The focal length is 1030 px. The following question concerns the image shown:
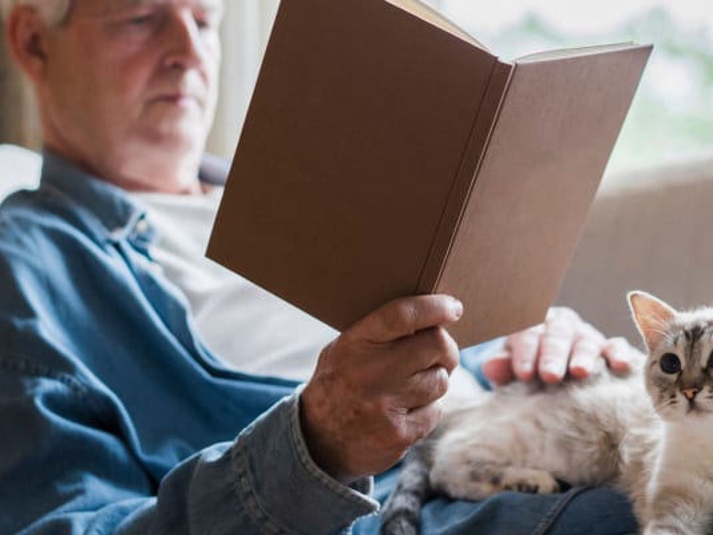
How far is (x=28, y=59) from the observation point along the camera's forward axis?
174 cm

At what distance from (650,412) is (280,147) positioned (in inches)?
23.3

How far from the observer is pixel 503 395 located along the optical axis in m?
1.43

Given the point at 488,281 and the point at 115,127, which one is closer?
the point at 488,281

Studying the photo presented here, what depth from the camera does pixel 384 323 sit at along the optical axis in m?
0.93

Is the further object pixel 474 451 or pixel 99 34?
pixel 99 34

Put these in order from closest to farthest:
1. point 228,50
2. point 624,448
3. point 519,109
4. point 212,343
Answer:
point 519,109 < point 624,448 < point 212,343 < point 228,50

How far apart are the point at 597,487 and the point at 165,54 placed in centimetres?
95

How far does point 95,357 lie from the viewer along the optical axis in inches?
54.8

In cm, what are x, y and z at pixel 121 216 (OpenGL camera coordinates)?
(-34, 7, -152)

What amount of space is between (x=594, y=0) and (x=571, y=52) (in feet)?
5.68

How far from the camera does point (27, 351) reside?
4.28 feet

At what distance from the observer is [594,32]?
2.58 m

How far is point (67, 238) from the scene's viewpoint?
146 cm

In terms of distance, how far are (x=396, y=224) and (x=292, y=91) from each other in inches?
6.1

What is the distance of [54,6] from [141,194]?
32cm

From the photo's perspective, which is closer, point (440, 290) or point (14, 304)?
point (440, 290)

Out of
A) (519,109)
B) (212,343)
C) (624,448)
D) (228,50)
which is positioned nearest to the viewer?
(519,109)

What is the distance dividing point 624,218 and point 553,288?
87 centimetres

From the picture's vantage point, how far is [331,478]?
1002mm

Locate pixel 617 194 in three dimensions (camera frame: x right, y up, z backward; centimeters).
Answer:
(52, 14, -203)

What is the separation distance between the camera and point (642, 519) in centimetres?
107

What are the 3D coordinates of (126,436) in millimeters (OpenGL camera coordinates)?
(-287, -212, -1311)
